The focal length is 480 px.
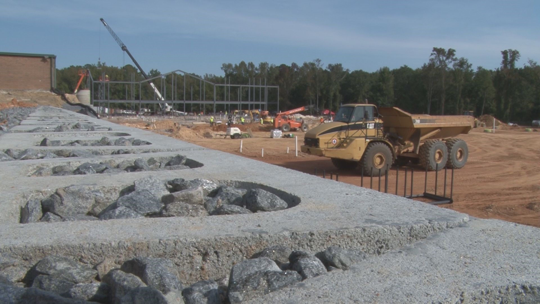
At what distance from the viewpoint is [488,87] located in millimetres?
61781

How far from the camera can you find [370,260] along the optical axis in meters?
2.78

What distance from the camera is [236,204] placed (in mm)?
4617

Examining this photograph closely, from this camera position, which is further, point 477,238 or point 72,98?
point 72,98

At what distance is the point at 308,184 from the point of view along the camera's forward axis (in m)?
4.88

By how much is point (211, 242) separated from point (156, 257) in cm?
34

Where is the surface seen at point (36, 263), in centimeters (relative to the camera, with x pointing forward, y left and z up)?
(279, 136, -65)

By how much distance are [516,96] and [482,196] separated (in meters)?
55.0

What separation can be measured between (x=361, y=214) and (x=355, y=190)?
105 centimetres

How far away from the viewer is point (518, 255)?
9.36 ft

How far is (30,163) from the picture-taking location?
6277 mm

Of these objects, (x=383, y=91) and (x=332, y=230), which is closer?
(x=332, y=230)

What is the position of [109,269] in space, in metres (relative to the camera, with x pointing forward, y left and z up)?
(2.79, 0.94, -0.68)

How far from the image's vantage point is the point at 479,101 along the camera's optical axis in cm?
6347

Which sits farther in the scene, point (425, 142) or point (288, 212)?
point (425, 142)

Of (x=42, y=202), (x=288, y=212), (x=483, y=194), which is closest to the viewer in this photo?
(x=288, y=212)

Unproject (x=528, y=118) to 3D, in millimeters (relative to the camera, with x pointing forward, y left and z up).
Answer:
(57625, -31085, 3968)

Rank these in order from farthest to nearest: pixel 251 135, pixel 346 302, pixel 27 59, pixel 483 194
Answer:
pixel 27 59
pixel 251 135
pixel 483 194
pixel 346 302

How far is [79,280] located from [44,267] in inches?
8.4

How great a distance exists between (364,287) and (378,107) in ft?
47.0

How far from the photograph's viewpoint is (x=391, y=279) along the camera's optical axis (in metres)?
2.49

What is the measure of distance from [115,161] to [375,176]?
972cm

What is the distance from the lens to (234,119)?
54812mm
